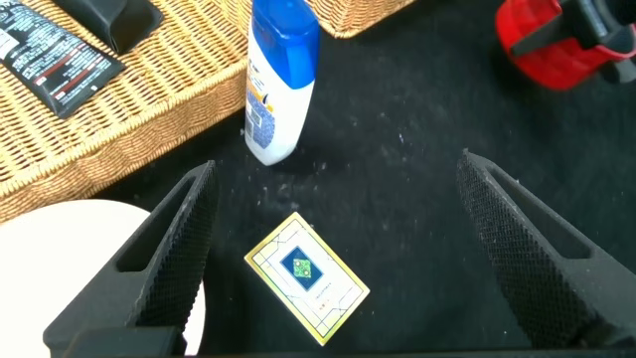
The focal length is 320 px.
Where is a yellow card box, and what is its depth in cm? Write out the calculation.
Position in the image: (301, 268)
Edges: (269, 236), (346, 319)
Apparent span = sqrt((346 - 269)^2 + (319 - 236)^2) = 113 px
True span ≈ 9.5 cm
Distance from the camera = focal length * true span / apparent span = 320 * 9.5 / 113 = 26.9 cm
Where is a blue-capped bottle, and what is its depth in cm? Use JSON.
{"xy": [283, 25], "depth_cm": 17.8}
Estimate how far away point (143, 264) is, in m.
0.081
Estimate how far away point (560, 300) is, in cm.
7.1
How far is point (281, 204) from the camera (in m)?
0.311
